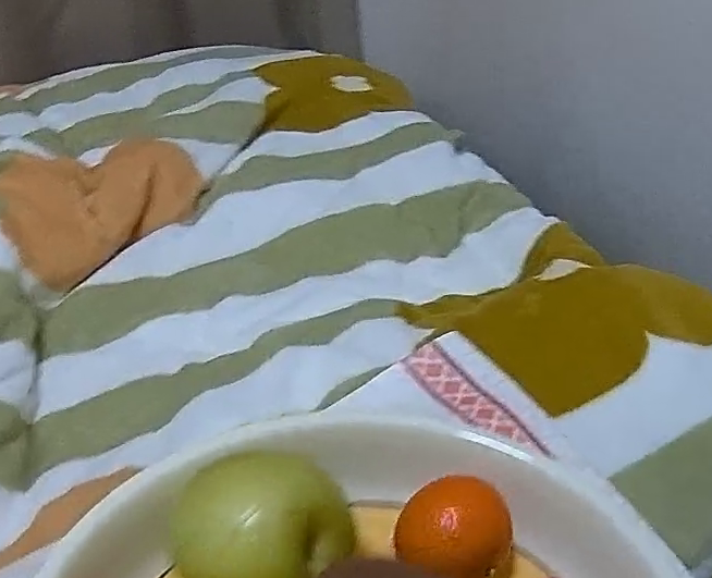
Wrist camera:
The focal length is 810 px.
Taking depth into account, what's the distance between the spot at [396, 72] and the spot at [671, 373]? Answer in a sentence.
A straight line from the spot at [396, 72] to the spot at [671, 373] would be 0.870 m long.

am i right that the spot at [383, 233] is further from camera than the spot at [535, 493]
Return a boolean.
true

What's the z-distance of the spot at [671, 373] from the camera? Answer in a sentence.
Seen from the camera, the spot at [671, 373] lies at a depth of 0.469 m.

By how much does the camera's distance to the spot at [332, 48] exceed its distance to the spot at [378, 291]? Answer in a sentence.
The extra depth of the spot at [332, 48] over the spot at [378, 291] is 0.637 m.

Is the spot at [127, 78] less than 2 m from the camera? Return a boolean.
true

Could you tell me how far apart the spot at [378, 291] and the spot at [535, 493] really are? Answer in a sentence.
The spot at [378, 291] and the spot at [535, 493] are 0.430 m apart.

